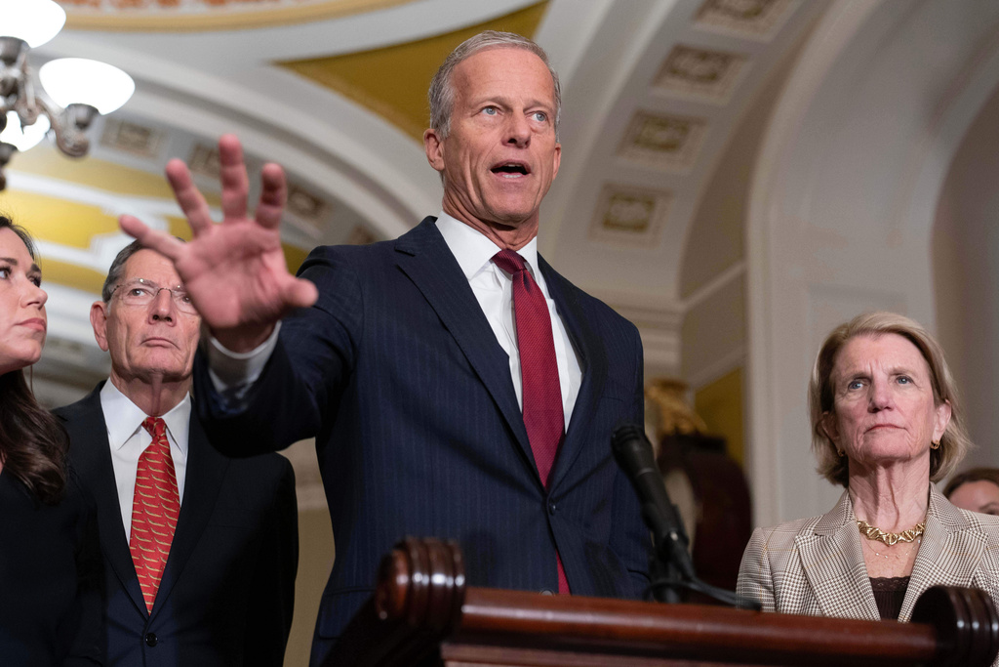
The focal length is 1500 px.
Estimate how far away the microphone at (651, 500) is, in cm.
130.0
